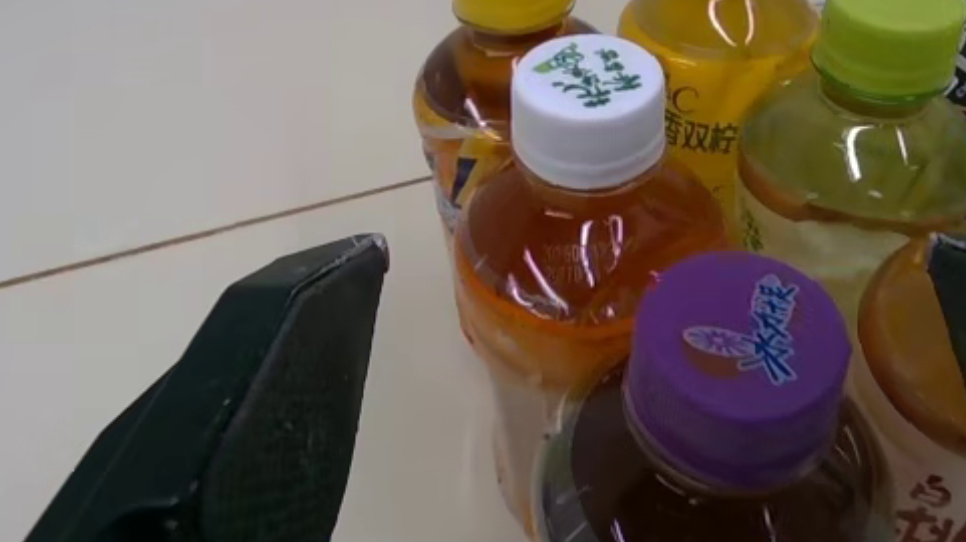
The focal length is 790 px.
If this shot were printed on clear film and looked at from the back, would the green cap seen at <890, 21> appear on the right or left of the white cap seen at <585, 91>?
left
A crop window is centered on the green cap seen at <890, 21>. To re-center it on the white cap seen at <585, 91>, which way should it slide, right or left?
left
